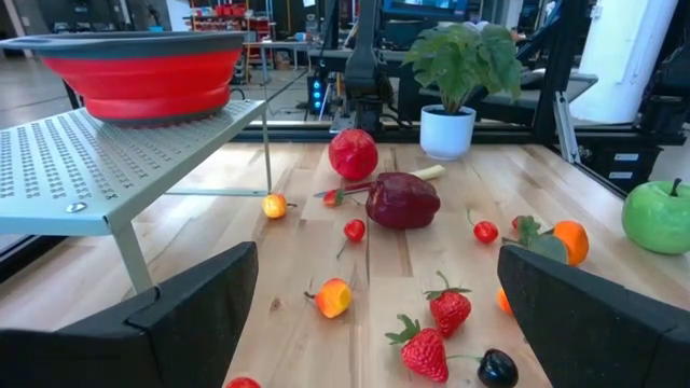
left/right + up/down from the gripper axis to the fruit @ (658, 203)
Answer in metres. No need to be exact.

Right: 0.32 m and down: 0.08 m.

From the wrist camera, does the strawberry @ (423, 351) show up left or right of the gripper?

Right.

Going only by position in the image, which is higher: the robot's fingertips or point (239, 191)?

Point (239, 191).

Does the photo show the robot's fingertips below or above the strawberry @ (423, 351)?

Above.

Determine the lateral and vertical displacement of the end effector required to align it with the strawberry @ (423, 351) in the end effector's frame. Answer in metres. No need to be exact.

Right: 0.04 m and down: 0.13 m.

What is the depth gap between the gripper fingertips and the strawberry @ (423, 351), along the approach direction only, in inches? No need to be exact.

4 in.

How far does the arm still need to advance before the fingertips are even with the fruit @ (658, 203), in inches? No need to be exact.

10 in.

